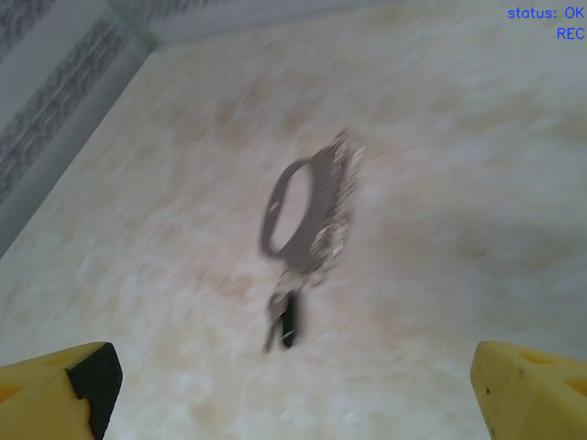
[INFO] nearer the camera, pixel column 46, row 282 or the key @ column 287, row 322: The key @ column 287, row 322.
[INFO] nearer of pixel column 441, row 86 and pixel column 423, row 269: Pixel column 423, row 269.
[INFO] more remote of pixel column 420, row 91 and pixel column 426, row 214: Pixel column 420, row 91.
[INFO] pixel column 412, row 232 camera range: 30 cm.
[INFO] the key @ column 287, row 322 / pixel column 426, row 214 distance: 15 cm.
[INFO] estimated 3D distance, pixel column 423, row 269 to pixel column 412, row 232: 4 cm.
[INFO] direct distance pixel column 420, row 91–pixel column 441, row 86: 2 cm.
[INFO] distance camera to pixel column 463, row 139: 33 cm.
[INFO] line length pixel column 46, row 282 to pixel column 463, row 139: 57 cm.
